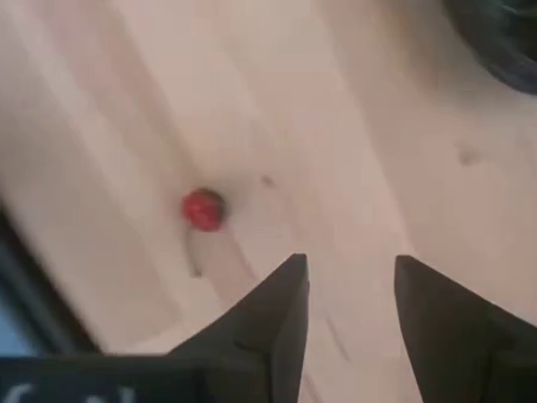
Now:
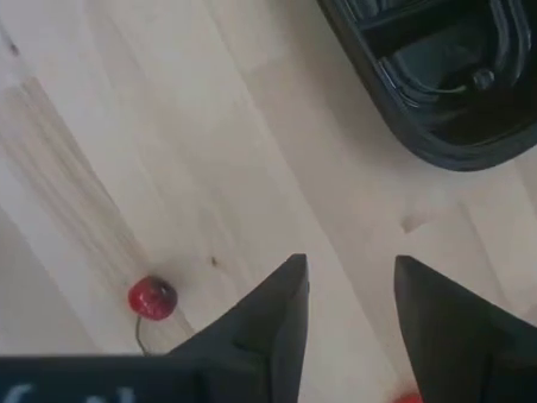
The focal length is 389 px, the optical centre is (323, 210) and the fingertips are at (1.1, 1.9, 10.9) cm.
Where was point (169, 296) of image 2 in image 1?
[221, 209]
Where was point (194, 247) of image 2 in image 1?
[247, 163]
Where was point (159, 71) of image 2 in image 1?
out of view
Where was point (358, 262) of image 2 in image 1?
[411, 195]
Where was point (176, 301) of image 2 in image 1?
[227, 214]
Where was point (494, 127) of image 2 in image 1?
out of view
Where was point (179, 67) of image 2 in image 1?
out of view
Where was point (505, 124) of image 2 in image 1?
out of view
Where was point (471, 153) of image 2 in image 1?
out of view
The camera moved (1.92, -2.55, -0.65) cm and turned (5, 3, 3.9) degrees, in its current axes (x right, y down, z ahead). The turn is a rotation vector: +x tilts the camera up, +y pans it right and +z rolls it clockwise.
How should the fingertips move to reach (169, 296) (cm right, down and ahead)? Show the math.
Same point in image 1: (221, 209)
Lens distortion: small
Without the rotation = (221, 209) rotated by (-5, -3, -3.9) degrees = (200, 251)
Disparity in y = 251 - 296 = -45 px
Pixels from centre = 251 - 210 = 41 px
Depth = (focal length * move down - pixels from centre * move ahead) / disparity = (389 * (-2.55) - 41 * (-0.65)) / (-45) = (-991.95 - (-26.65)) / (-45) = -965.3 / (-45) = 21.5 cm
Right of the camera = (x - centre x) * depth / focal length = (169 - 323) * 21.5 / 389 = -8.5 cm
Down from the camera = (y - centre y) * depth / focal length = (296 - 210) * 21.5 / 389 = 4.8 cm
Offset = (right, down, depth) - fingertips = (-8.5, 4.8, 21.5) - (1.1, 1.9, 10.9) = (-9.6, 2.9, 10.6) cm
Would closing now pinch that exact spot? no
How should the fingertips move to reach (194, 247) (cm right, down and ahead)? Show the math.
Same point in image 1: (247, 163)
Lens distortion: small
Without the rotation = (247, 163) rotated by (-5, -3, -3.9) degrees = (224, 203)
Disparity in y = 203 - 247 = -44 px
Pixels from centre = 203 - 210 = -7 px
Depth = (focal length * move down - pixels from centre * move ahead) / disparity = (389 * (-2.55) - (-7) * (-0.65)) / (-44) = (-991.95 - 4.55) / (-44) = -996.5 / (-44) = 22.6 cm
Right of the camera = (x - centre x) * depth / focal length = (194 - 323) * 22.6 / 389 = -7.5 cm
Down from the camera = (y - centre y) * depth / focal length = (247 - 210) * 22.6 / 389 = 2.1 cm
Offset = (right, down, depth) - fingertips = (-7.5, 2.1, 22.6) - (1.1, 1.9, 10.9) = (-8.6, 0.2, 11.7) cm
Would closing now pinch that exact spot? no
